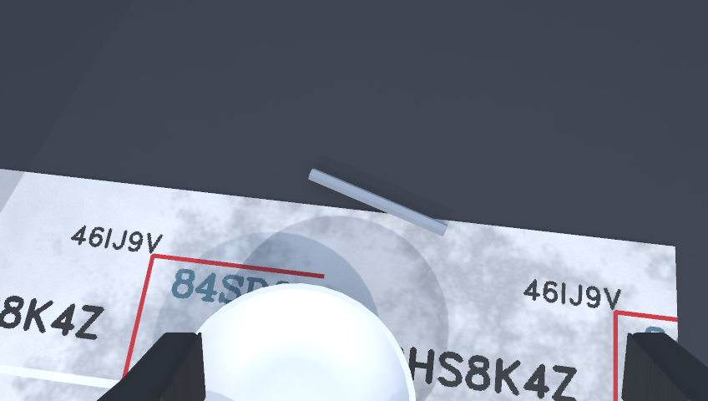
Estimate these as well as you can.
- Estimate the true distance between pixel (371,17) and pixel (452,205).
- 13.3 centimetres.
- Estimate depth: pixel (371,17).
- 40.3 centimetres.
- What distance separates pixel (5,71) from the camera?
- 39.7 centimetres.
